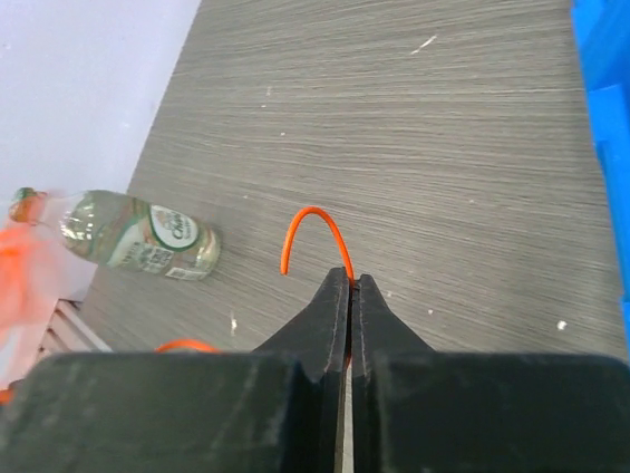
To pick up the small labelled bottle, how wide is it across? Tell me briefly.
=> Around 6.2 cm, I'd say.
For this image, determine the depth of the small labelled bottle. Answer in a sentence.
=> The depth is 35.6 cm.
